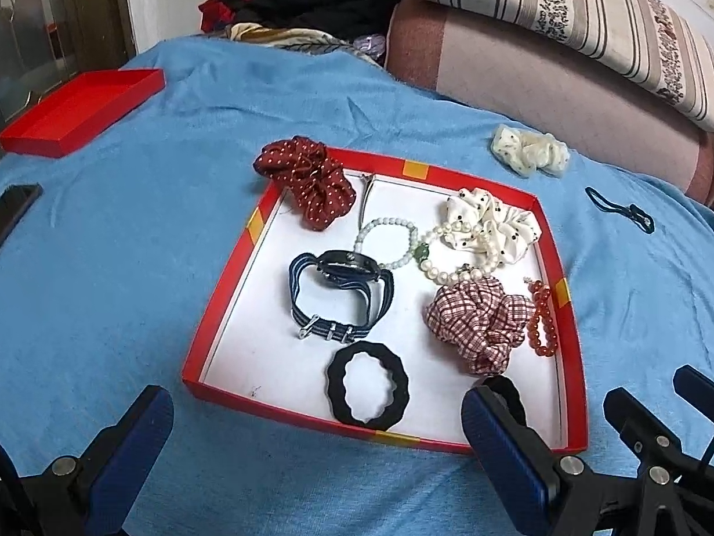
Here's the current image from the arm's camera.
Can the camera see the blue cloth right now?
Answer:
Yes
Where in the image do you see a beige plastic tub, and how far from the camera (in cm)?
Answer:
I can't tell, because I don't see any beige plastic tub.
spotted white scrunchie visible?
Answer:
Yes
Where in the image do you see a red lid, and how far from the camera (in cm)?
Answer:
(81, 109), 47.1 cm
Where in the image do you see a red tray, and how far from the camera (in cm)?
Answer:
(229, 282), 24.7 cm
